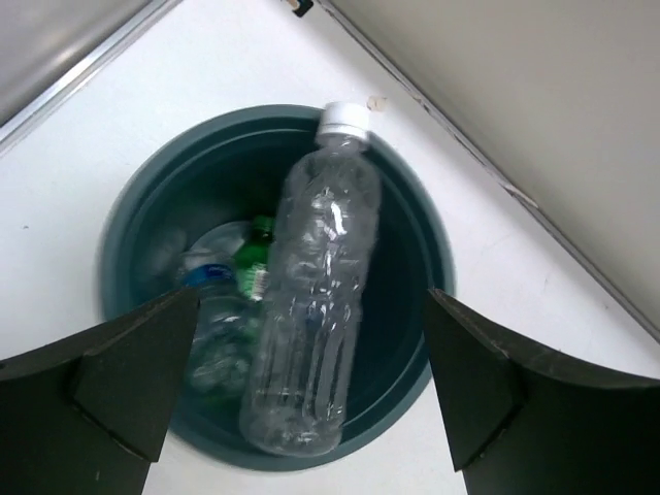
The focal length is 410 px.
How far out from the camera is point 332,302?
243 millimetres

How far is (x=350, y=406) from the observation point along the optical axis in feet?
0.938

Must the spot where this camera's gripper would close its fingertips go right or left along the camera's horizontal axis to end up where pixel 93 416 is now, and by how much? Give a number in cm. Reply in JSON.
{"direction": "left", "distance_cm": 4.3}

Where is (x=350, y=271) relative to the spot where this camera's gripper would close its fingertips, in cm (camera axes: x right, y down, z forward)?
(2.3, -0.4, 10.2)

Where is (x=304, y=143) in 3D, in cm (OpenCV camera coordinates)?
(-1.3, -8.0, 30.0)

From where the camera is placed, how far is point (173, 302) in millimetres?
128

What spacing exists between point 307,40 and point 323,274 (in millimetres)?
426

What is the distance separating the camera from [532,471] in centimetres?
7.3

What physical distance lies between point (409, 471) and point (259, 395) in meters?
0.390

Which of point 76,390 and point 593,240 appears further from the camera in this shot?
point 593,240

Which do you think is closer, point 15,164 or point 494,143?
point 15,164

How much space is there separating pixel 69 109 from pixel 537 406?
1.733 ft

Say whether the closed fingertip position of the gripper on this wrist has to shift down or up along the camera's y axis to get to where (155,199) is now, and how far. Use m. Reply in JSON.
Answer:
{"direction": "up", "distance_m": 0.049}

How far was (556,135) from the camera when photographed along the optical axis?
521 mm

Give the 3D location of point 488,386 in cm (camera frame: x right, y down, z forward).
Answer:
(3.7, 3.0, 9.0)

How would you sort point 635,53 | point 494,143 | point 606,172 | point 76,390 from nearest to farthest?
point 76,390 < point 635,53 < point 606,172 < point 494,143

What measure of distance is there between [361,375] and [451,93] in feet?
1.459

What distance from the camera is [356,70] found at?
1.853 ft

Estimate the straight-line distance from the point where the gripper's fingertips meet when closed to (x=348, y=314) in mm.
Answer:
101

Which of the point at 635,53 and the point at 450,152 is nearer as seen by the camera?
the point at 635,53

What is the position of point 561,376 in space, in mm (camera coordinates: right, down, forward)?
(41, 21, 69)

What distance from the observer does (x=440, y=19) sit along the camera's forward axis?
1.614ft

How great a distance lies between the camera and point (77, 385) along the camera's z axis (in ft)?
0.261

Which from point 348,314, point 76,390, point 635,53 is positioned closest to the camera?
point 76,390

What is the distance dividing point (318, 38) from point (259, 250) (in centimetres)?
32.3

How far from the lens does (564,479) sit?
0.066 metres

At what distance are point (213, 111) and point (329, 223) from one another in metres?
0.320
